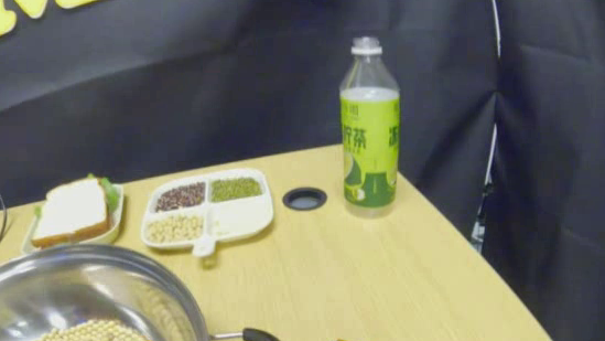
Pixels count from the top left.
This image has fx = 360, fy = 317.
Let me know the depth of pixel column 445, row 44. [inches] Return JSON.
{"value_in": 26.3}
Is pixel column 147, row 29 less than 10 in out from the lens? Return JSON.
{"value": false}
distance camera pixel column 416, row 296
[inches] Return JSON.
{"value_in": 10.9}
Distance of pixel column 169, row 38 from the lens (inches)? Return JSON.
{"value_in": 22.8}
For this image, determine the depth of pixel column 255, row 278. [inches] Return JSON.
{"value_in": 12.4}
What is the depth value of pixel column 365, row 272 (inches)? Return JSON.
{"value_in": 12.3}
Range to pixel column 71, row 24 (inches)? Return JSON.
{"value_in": 20.0}
